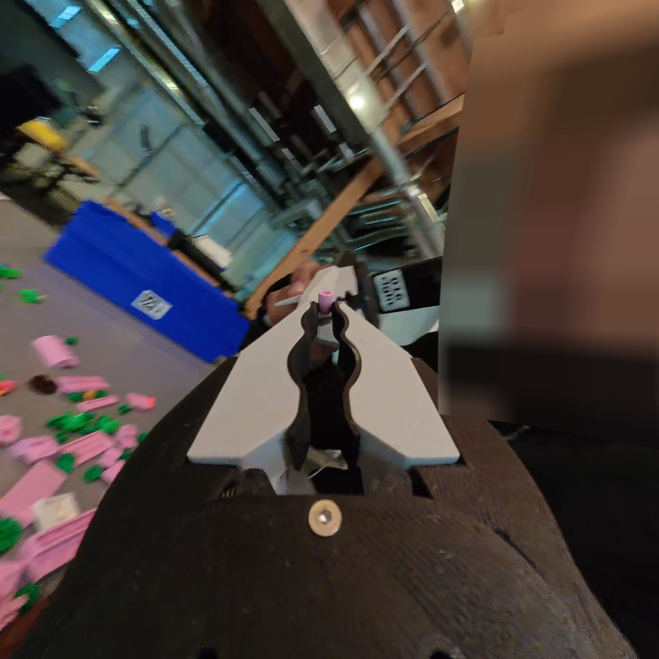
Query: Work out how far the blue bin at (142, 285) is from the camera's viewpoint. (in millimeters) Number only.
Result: 421
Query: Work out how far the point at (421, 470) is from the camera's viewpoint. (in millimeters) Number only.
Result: 62
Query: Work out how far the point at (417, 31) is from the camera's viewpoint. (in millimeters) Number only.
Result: 2284
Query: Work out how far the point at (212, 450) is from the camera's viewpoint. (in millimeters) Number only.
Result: 65
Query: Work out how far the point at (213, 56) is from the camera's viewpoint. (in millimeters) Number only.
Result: 3604
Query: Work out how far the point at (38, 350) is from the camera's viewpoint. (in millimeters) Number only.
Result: 223
